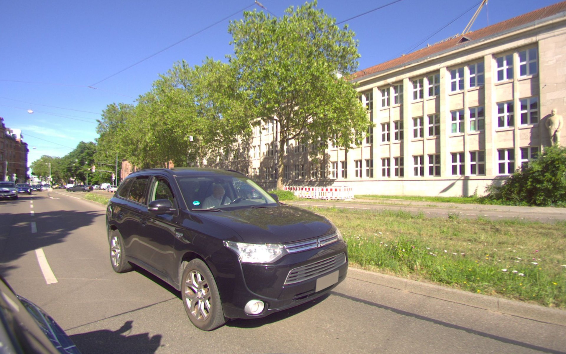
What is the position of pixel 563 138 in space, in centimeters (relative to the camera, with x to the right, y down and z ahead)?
(1892, -243, 1951)

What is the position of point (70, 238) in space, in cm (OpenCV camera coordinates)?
(-605, 177, 855)

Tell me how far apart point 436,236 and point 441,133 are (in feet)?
91.3

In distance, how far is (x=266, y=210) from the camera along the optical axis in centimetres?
452

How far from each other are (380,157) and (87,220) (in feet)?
84.4

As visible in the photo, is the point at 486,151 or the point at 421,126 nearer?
the point at 486,151

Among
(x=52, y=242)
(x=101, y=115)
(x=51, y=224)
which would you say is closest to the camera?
(x=52, y=242)

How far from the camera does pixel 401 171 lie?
28578 mm

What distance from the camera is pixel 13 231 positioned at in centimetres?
1017

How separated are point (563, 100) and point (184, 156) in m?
42.8

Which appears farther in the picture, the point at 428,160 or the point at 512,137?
the point at 428,160

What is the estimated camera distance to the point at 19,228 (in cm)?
1078

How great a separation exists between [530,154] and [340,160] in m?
17.1

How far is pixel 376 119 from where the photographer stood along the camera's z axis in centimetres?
3036

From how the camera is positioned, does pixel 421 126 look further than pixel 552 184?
Yes

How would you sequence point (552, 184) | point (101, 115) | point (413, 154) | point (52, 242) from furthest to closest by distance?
point (101, 115) > point (413, 154) > point (552, 184) > point (52, 242)

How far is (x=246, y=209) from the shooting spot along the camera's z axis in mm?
4502

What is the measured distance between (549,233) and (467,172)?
2311 cm

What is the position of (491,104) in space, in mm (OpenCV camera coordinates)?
(16485, -5358, 22754)

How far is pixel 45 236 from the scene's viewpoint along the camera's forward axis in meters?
8.83

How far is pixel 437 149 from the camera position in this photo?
2589cm

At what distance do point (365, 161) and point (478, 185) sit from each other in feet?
35.3

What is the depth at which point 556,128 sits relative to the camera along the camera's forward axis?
19.5 meters
